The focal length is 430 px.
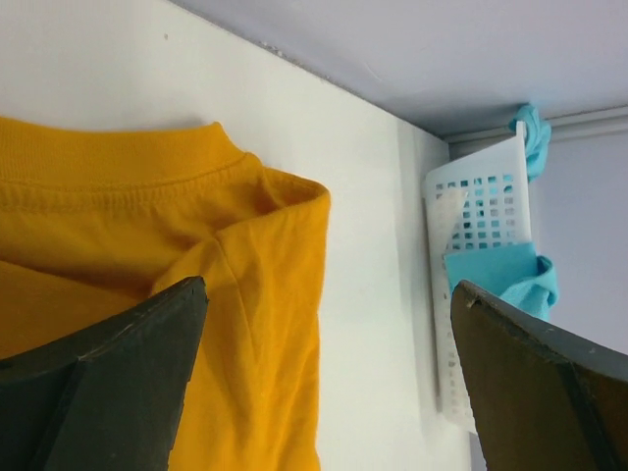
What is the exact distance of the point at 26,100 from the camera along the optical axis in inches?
4.71

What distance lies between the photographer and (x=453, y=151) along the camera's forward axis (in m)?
0.55

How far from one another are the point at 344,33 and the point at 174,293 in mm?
169

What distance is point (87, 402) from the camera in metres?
0.08

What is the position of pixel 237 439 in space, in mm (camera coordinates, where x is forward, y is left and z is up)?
(172, 31, -82)

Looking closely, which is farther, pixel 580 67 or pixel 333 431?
pixel 580 67

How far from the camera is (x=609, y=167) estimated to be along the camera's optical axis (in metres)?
0.55

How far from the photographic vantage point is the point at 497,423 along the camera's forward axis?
0.347 ft

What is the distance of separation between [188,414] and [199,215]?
0.245 feet

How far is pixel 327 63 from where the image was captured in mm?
259

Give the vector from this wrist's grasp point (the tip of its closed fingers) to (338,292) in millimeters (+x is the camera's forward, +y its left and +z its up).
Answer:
(123, -12, -17)

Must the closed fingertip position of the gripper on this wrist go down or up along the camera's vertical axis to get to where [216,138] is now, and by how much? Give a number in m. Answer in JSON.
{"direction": "up", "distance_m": 0.060}

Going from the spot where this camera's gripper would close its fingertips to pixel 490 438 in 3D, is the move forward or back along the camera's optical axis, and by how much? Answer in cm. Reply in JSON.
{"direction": "back", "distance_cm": 3.9}

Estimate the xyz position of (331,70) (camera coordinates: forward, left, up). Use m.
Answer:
(0.269, -0.011, 0.105)

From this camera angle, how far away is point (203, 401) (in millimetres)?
161

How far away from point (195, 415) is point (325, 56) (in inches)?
7.99

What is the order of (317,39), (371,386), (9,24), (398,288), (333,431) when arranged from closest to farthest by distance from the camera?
(9,24), (317,39), (333,431), (371,386), (398,288)

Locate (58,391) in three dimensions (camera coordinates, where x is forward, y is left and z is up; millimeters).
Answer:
(71, 43, -26)

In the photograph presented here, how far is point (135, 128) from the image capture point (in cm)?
14.9

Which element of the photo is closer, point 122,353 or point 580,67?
point 122,353

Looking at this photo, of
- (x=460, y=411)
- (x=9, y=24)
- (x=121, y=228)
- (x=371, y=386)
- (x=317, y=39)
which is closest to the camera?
(x=9, y=24)

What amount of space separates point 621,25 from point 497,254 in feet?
0.66

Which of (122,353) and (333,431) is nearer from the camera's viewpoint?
(122,353)

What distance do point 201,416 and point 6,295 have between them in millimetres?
81

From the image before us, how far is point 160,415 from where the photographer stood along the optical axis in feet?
0.37

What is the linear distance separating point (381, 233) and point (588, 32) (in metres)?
0.19

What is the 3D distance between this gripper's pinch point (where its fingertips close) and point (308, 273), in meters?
0.06
